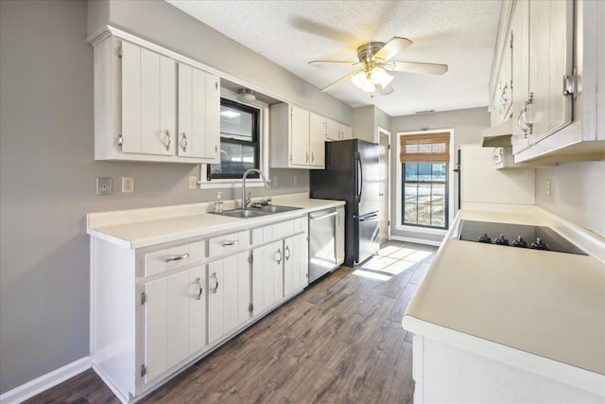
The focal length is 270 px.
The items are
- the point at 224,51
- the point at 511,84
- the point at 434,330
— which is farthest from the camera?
the point at 224,51

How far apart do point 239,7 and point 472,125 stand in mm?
4433

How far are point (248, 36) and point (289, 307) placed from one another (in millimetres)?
2607

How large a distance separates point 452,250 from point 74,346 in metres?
2.41

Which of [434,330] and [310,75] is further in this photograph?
[310,75]

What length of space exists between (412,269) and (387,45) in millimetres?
2901

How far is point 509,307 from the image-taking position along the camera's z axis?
0.73 metres

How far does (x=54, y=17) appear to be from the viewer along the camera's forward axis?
64.8 inches

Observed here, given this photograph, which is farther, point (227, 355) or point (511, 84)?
point (227, 355)

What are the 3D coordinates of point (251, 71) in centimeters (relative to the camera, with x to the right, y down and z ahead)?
(-52, -133, 273)

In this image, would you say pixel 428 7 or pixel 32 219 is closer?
pixel 32 219

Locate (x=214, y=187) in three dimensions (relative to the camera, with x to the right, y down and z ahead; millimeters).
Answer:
(-857, -138, 2588)

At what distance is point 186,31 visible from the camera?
212 centimetres

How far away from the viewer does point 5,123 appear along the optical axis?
1493 mm

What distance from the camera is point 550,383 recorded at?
1.80ft

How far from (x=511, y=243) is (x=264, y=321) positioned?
1.94 m

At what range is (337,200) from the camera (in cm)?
380

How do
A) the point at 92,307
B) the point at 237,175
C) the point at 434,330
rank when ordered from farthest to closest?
the point at 237,175 > the point at 92,307 > the point at 434,330

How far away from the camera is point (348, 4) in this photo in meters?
2.01

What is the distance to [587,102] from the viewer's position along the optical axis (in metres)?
0.56

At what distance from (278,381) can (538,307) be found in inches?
59.3

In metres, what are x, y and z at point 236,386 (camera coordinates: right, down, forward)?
(-0.41, 1.14, 1.65)

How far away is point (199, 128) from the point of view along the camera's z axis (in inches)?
84.3
